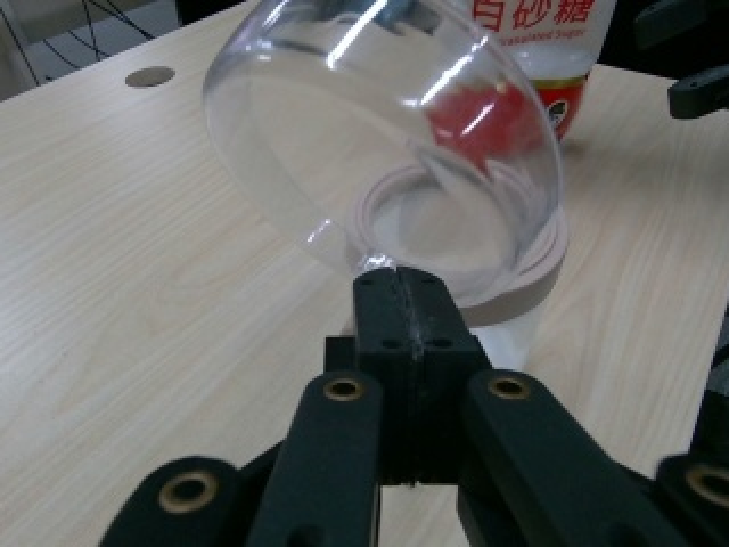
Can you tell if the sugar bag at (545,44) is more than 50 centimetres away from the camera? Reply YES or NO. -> NO
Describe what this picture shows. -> A black robot gripper holds a clear, rounded container above a pale cup on a light wood-look table, with a red and white package of sugar behind it.
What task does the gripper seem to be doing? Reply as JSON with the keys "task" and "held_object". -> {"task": "holding a clear container tilted over a cup, perhaps to pour something into it", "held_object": "clear container"}
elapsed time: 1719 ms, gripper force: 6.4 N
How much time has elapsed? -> 1719 ms
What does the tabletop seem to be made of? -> It seems to be made of wood or a wood-look laminate with a light grain.
